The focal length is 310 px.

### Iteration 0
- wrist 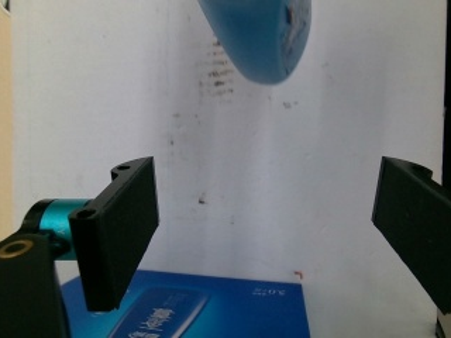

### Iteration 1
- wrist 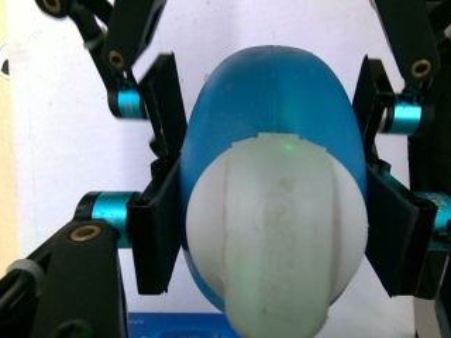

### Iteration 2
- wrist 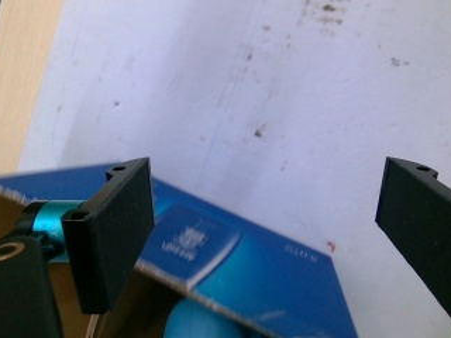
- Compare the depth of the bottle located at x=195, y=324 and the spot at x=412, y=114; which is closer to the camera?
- the bottle located at x=195, y=324
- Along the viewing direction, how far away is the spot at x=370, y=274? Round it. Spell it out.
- thirty centimetres
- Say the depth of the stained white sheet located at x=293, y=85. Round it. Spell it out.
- thirty centimetres
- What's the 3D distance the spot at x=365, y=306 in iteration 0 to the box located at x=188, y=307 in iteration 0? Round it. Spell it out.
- nineteen centimetres
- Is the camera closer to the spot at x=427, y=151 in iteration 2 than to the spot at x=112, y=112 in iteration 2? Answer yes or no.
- yes
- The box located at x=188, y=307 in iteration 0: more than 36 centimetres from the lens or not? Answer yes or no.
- no
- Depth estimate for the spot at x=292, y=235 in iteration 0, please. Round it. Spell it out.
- thirty-four centimetres
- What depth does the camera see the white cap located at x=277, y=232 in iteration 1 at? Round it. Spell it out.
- six centimetres
